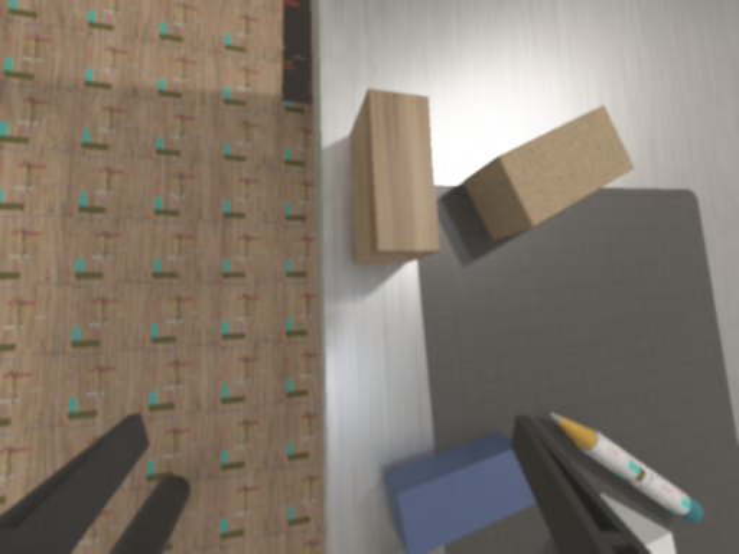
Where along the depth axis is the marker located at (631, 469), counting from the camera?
Around 22.3 centimetres.
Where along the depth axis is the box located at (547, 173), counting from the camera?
Around 20.0 centimetres.
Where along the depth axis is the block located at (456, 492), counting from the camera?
Around 18.2 centimetres.
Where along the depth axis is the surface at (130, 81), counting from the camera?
Around 91.7 centimetres.
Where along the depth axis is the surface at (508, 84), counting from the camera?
Around 25.0 centimetres.
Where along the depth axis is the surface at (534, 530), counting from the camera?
Around 21.8 centimetres.
